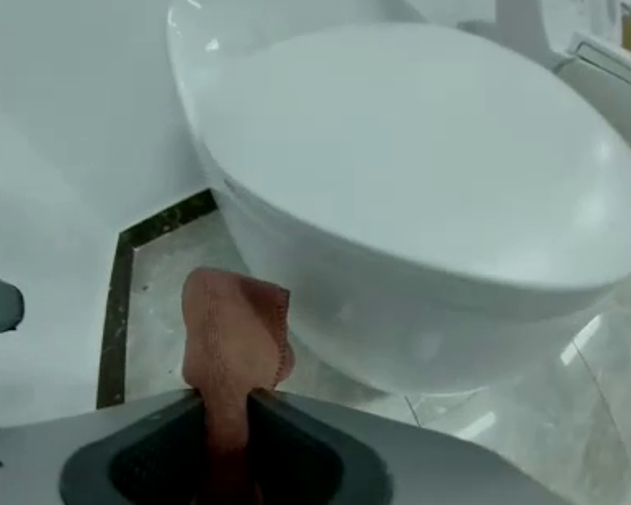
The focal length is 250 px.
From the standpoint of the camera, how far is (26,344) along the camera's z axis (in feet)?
0.780

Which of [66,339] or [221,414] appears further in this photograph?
[66,339]

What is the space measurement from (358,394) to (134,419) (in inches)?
17.99

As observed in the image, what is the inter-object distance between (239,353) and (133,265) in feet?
2.851

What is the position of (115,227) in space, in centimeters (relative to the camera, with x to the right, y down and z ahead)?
(-70.5, -10.1, 68.9)

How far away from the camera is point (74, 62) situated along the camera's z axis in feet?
1.128

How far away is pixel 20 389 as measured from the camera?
0.616 feet

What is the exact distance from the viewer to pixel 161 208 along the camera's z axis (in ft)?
2.402

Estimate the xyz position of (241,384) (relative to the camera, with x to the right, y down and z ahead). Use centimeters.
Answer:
(-2.9, 5.6, 9.2)

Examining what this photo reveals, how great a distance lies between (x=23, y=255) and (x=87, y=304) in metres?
0.210

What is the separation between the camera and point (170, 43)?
0.810 ft

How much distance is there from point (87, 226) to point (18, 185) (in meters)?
0.259

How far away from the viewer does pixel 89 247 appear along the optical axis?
1.746 ft

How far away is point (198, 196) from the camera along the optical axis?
76.7 cm

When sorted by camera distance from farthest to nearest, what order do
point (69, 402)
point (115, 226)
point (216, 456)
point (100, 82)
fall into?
1. point (115, 226)
2. point (100, 82)
3. point (69, 402)
4. point (216, 456)

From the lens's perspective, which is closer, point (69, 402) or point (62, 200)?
point (69, 402)

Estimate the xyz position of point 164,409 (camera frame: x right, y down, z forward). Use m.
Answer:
(-0.050, 0.057, 0.066)

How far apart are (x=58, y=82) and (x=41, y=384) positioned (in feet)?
2.483

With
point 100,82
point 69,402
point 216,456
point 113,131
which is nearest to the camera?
point 216,456

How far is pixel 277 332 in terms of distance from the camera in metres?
0.111

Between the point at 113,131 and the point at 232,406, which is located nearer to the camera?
the point at 232,406

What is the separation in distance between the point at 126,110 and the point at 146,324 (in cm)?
62.4

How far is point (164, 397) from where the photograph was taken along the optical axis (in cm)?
7.7
